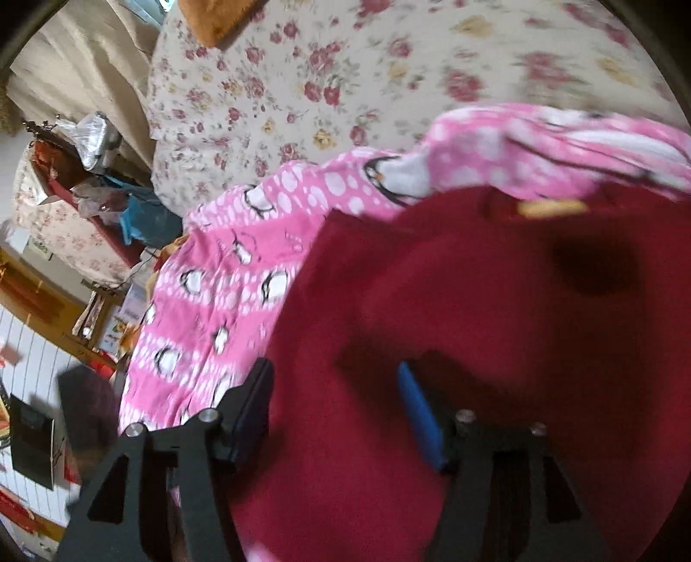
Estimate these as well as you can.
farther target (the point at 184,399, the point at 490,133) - The point at 184,399.
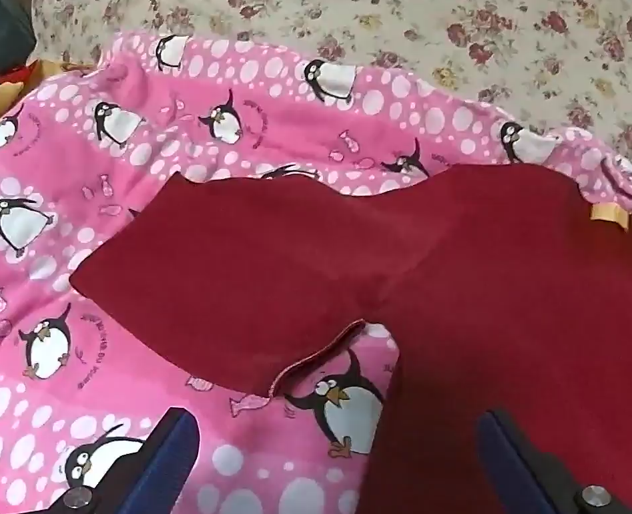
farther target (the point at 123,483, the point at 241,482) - The point at 241,482.
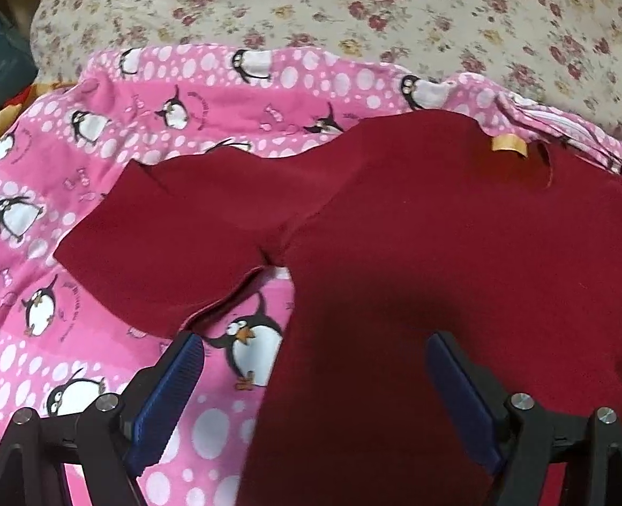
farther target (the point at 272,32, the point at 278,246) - The point at 272,32.
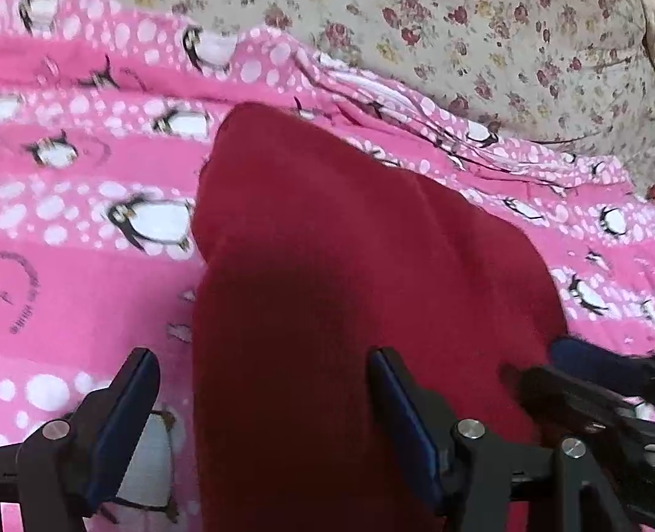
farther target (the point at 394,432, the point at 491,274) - The point at 491,274.
